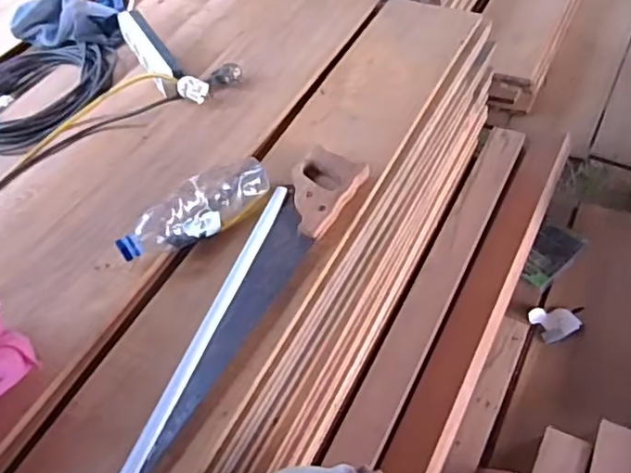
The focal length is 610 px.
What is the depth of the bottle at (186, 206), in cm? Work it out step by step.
Endpoints: (116, 249), (266, 174)
Actual span ≈ 22.8 cm
Span in the image = √((266 − 116)² + (249 − 174)²) = 168 px
Distance = focal length × actual span / span in the image = 610 × 22.8 / 168 = 82.8 cm
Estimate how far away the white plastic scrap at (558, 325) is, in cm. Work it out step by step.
Endpoints: (528, 322), (582, 322)
Actual span ≈ 9.6 cm
Span in the image = 582 − 528 = 54 px
Distance = focal length × actual span / span in the image = 610 × 9.6 / 54 = 108.4 cm
